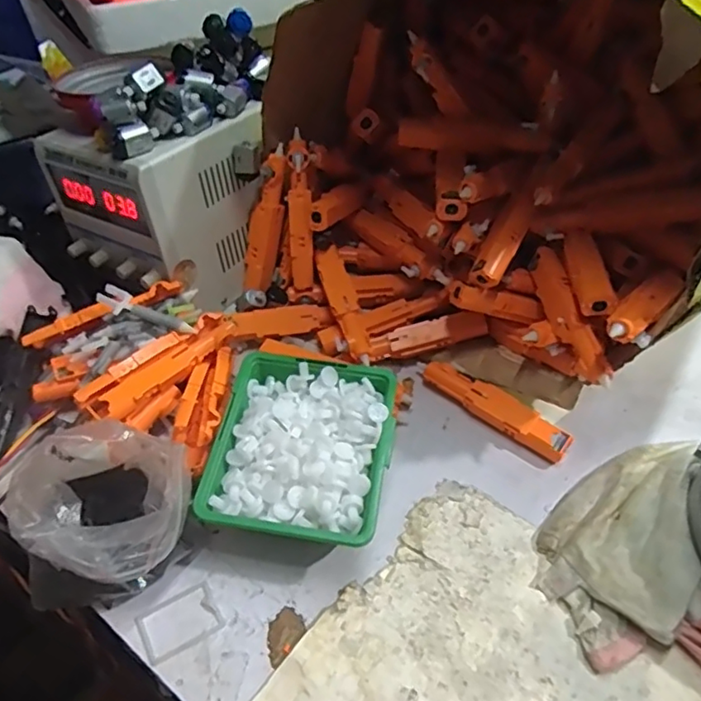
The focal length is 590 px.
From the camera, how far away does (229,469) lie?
1.242ft

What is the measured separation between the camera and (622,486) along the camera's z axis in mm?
402

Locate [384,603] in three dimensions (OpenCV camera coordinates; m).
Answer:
(0.021, 0.155, 0.362)

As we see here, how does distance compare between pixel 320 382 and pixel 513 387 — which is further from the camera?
pixel 513 387

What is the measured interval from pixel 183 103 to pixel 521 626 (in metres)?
0.41

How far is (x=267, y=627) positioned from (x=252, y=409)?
132 millimetres

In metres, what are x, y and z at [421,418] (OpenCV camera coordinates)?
(0.055, 0.053, 0.457)

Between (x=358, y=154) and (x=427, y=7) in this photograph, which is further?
(x=358, y=154)

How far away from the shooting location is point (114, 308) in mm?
426

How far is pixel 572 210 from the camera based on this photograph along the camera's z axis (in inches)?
17.30

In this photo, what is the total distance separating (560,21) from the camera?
474mm

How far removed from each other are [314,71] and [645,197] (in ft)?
0.88

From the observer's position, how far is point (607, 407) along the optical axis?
0.47 m

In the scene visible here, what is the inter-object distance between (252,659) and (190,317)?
240 mm

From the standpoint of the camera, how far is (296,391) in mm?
410

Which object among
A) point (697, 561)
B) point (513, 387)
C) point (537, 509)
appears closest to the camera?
point (697, 561)

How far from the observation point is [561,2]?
473mm

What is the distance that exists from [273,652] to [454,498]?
154 mm

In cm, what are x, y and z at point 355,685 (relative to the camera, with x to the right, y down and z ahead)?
(0.3, 18.7, 33.1)

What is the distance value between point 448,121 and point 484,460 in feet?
0.88

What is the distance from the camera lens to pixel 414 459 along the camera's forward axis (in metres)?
0.43

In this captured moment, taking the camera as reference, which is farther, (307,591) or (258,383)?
(258,383)

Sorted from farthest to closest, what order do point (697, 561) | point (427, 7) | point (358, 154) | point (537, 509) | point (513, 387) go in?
point (358, 154) > point (427, 7) > point (513, 387) > point (537, 509) > point (697, 561)
